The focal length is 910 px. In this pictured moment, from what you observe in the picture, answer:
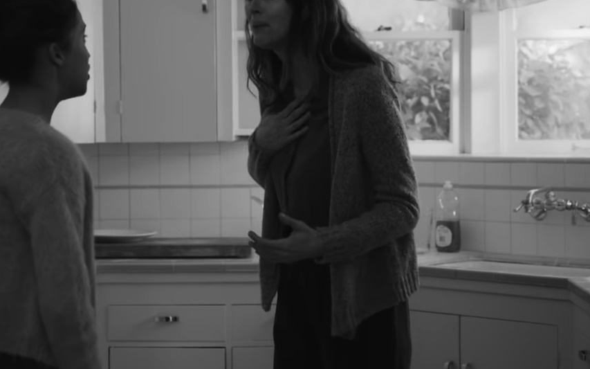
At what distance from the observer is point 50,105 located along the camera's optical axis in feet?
3.99

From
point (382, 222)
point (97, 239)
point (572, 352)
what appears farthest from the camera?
point (97, 239)

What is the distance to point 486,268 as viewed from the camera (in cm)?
285

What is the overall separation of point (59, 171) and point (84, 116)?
6.27ft

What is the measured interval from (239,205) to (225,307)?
0.74 m

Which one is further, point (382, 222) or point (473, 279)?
point (473, 279)

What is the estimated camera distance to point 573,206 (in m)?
3.02

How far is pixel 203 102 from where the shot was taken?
311 centimetres

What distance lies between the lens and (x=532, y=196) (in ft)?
10.0

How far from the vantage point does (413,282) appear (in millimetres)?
1688

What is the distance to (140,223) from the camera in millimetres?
3425

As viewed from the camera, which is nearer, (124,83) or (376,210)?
(376,210)

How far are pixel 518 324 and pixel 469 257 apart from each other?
0.56 metres

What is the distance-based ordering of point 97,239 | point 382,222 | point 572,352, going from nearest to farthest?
point 382,222, point 572,352, point 97,239

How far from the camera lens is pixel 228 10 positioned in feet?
10.2

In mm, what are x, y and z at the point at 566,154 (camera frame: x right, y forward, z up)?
(993, 3329, 109)

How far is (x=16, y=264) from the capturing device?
1137 mm

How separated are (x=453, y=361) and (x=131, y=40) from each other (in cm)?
150

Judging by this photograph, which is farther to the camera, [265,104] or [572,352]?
[572,352]

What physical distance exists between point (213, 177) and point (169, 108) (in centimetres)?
42

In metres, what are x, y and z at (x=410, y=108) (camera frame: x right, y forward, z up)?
(0.44, 3.45, 0.29)

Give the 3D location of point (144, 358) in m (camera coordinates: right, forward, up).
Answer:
(-0.45, 2.73, -0.52)

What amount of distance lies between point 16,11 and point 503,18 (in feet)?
8.09
